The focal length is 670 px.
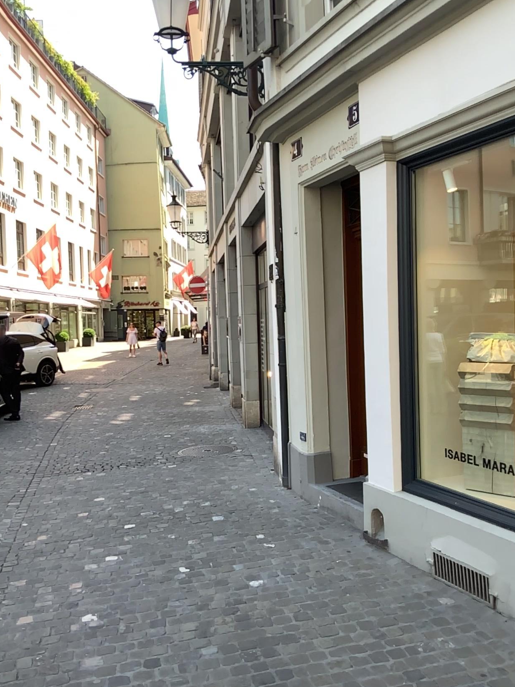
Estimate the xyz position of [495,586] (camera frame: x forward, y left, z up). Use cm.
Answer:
(354, -126, -129)

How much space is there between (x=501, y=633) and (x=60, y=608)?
2417 millimetres

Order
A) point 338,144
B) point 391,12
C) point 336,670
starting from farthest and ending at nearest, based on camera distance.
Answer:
point 338,144
point 391,12
point 336,670

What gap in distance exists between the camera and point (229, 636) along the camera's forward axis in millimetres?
3393

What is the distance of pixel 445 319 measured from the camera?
4.34 meters

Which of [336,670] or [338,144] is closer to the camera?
[336,670]

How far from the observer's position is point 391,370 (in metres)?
4.50

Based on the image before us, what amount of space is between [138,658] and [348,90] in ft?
12.4

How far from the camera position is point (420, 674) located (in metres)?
2.95

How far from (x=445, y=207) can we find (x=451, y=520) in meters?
2.01

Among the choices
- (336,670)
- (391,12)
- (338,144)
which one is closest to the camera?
(336,670)

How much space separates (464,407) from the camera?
166 inches

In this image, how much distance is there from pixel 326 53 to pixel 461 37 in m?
1.16

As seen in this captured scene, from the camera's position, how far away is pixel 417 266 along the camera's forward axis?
4454 millimetres

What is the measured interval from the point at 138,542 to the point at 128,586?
802mm

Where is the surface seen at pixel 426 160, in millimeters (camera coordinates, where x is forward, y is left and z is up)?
(4363, -1108, 1201)

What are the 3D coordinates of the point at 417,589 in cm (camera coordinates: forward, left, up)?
(382, -91, -141)

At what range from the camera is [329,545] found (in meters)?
4.61

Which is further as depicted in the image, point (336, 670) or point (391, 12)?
point (391, 12)

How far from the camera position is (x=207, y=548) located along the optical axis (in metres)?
4.71

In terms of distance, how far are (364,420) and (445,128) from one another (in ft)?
6.88

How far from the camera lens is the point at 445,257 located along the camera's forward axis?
4376mm
